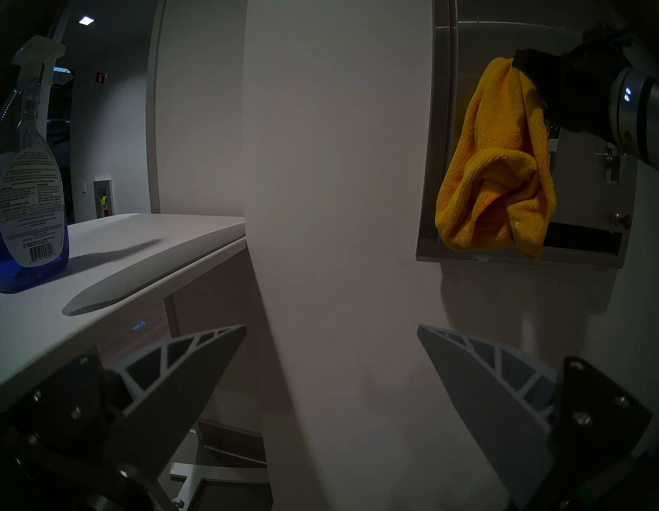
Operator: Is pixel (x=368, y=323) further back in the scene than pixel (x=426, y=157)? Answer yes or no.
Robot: yes
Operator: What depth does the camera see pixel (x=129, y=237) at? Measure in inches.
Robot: 15.4
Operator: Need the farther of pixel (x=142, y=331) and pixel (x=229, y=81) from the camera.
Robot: pixel (x=142, y=331)
